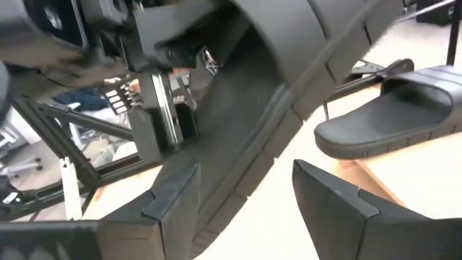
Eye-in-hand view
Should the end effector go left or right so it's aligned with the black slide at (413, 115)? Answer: right
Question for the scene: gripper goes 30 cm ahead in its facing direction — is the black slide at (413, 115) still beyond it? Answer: nope
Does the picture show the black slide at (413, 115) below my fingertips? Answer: nope
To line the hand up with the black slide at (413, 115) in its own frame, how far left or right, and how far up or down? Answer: 23.3 cm to the right, 3.7 cm down
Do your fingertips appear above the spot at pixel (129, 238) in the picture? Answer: yep
